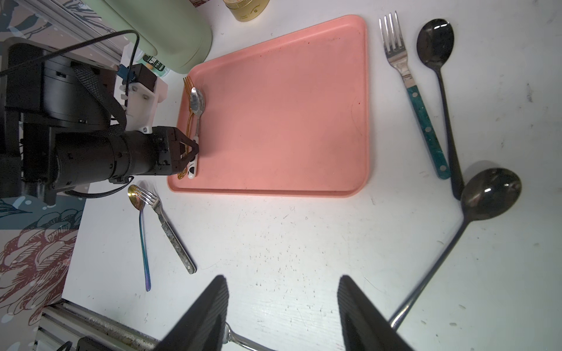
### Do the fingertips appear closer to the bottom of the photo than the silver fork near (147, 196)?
Yes.

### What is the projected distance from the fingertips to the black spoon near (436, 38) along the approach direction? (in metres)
0.230 metres from the fingertips.

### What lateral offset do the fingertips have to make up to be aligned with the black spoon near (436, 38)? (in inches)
Approximately 7.5 inches right.

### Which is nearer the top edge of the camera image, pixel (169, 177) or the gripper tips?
Pixel (169, 177) is closer to the top edge than the gripper tips.

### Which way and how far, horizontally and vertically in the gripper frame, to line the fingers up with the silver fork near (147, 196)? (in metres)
Move 0.292 metres left and 0.143 metres down.

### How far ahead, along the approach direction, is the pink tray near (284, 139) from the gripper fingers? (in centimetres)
Around 24.9 centimetres forward.

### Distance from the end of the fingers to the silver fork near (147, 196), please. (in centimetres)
It measures 43.8 centimetres.

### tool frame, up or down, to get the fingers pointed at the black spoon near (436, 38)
It's up in the gripper's frame.

